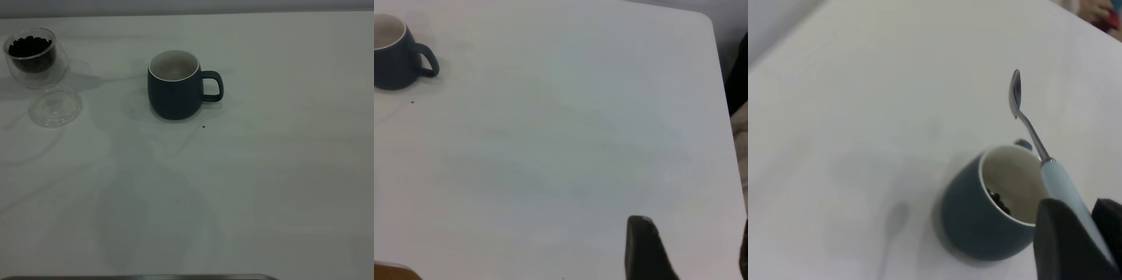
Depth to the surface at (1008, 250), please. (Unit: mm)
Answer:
320 millimetres
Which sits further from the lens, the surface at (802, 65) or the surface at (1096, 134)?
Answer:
the surface at (1096, 134)
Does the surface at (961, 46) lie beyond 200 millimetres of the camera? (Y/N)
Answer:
Y
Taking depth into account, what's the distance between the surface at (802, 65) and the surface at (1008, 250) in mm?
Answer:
315 millimetres
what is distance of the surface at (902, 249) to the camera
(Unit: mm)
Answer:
345 millimetres
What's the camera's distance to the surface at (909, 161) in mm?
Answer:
407 millimetres
